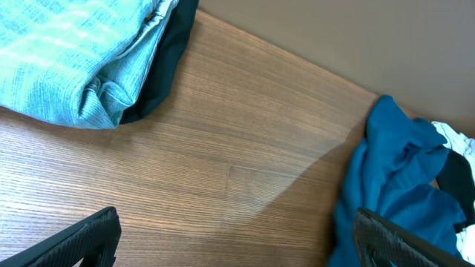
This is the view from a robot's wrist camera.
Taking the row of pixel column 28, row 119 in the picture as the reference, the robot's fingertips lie below it.
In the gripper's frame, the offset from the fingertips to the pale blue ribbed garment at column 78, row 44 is 5.8 in to the left, 1.9 in up and 6.4 in forward.
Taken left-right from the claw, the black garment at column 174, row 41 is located 3.5 in to the left.
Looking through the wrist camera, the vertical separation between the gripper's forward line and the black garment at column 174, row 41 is 1.6 in up.
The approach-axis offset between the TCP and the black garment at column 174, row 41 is 11.5 in.
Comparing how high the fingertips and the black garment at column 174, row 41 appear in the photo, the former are lower.
